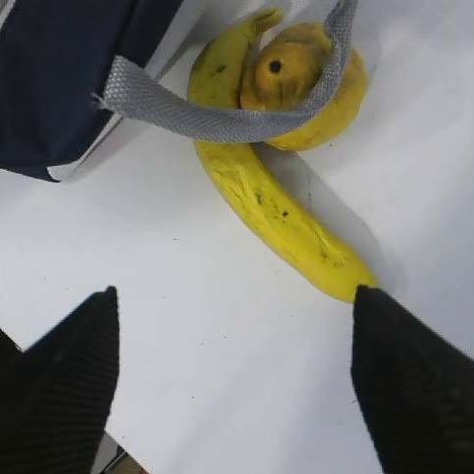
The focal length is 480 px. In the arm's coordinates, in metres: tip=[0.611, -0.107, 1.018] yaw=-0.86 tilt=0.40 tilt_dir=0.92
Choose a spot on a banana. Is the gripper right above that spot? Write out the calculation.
Banana: at (279, 221)
Going straight down, the gripper lands at: (253, 243)
Gap right in the picture ≈ 0.017 m
Gap up in the picture ≈ 0.017 m
Picture right, in the arm's axes = (cos(yaw), sin(yaw)) = (cos(-0.86), sin(-0.86)) = (0.652, -0.758)
Picture up, in the arm's axes = (-sin(yaw), cos(yaw)) = (0.758, 0.652)
Move = gap right * picture right + gap up * picture up = 0.017 * (0.652, -0.758) + 0.017 * (0.758, 0.652) = (0.024, -0.002) m
New position = tip + move = (0.611, -0.107) + (0.024, -0.002) = (0.635, -0.109) m
Length of the move = sqrt(0.024^2 + (-0.002)^2) = 0.024 m
Lined up (within 0.02 m)? 0.024 >= 0.02, so no
